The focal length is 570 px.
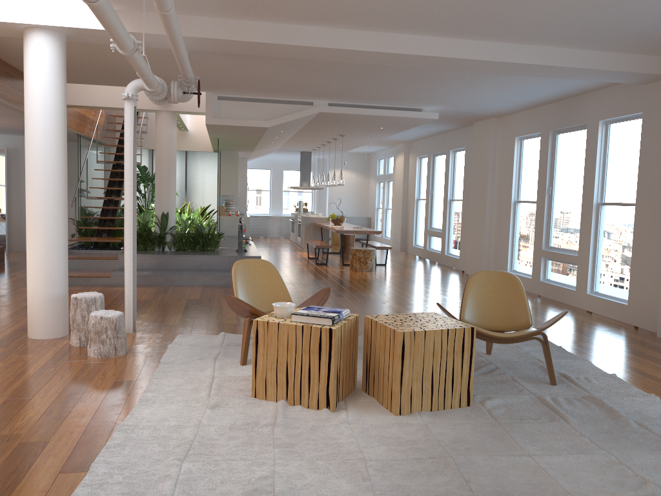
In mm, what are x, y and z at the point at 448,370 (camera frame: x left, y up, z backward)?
(-730, -758, -3546)

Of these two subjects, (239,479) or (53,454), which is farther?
(53,454)

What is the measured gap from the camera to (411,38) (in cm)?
522

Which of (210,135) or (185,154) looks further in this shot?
(185,154)

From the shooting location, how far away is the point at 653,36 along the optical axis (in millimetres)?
5029

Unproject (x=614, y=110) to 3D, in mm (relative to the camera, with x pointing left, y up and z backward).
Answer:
(-3319, 1609, -6683)

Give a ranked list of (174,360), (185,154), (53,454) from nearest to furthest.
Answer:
(53,454)
(174,360)
(185,154)

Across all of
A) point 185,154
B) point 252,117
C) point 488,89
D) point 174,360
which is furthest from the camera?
point 185,154

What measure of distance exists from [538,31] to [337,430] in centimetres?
386

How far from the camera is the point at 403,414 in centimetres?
346

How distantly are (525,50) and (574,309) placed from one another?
133 inches

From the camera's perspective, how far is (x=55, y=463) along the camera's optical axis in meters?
2.72

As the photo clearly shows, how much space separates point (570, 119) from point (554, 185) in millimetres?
955

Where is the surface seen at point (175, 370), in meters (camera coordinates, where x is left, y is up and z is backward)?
(1.14, -0.90, -4.19)

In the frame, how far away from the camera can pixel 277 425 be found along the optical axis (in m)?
3.19

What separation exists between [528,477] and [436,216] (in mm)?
10059

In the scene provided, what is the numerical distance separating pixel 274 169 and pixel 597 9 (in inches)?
560

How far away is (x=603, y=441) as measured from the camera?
316cm

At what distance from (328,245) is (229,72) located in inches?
196

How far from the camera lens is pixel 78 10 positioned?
4.70 m

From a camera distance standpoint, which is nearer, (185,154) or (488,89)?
(488,89)

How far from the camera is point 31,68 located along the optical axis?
187 inches

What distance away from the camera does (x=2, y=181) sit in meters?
11.5
